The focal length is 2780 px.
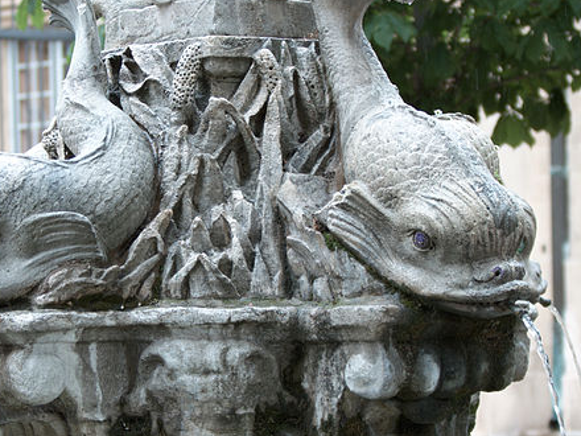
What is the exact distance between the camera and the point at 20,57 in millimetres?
26258

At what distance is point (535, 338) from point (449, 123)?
0.79 metres

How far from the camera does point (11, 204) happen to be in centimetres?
730

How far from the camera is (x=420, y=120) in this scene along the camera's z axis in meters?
7.52

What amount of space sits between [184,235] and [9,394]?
0.76m

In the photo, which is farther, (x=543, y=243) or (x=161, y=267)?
(x=543, y=243)

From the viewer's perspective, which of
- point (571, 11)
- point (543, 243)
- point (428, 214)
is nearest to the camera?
point (428, 214)

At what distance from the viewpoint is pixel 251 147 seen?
796 centimetres

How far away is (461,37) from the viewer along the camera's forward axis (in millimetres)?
13907

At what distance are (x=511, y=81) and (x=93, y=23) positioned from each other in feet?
18.5

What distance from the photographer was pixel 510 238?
284 inches

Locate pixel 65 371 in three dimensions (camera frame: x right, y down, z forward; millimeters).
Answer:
(-588, 402, 7263)

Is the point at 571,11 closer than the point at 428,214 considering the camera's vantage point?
No

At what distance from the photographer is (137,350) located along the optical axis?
24.2 ft

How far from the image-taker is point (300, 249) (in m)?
7.53

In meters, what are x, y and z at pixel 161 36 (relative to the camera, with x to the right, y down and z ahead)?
(-0.39, -0.55, 8.35)

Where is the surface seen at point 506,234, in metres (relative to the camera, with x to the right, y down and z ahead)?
(0.56, 0.04, 7.21)

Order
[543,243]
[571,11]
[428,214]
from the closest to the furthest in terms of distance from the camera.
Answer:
[428,214] < [571,11] < [543,243]

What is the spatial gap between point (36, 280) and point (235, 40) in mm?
1102

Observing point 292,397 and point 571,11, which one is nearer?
point 292,397

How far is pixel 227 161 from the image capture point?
26.2ft

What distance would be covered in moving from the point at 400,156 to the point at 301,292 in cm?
46

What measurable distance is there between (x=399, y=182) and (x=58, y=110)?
1270 millimetres
